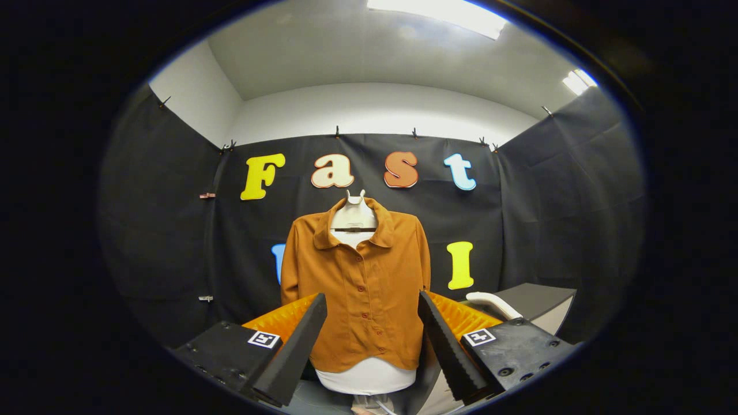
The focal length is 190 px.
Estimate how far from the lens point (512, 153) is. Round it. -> 107 centimeters
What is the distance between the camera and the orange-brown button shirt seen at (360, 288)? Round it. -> 49 centimeters
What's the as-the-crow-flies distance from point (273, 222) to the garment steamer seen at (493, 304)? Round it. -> 103 centimeters
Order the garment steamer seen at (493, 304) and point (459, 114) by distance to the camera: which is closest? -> the garment steamer seen at (493, 304)
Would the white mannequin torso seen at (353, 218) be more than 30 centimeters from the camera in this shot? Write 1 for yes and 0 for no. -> 1
